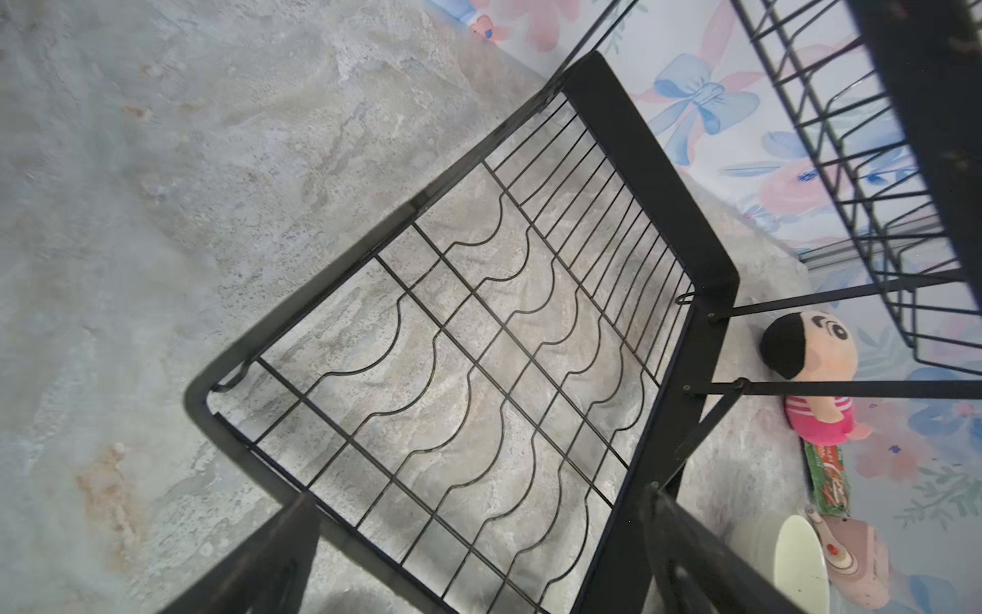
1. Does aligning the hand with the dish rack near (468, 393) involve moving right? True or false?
false
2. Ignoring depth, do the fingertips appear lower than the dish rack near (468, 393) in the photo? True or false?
True.
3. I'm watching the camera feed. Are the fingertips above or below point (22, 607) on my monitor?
The fingertips appear above point (22, 607) in the image.
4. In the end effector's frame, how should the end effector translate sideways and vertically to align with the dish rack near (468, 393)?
Move 1.2 centimeters to the left and 8.4 centimeters down.
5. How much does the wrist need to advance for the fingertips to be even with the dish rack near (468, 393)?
About 14.9 centimeters, forward only.
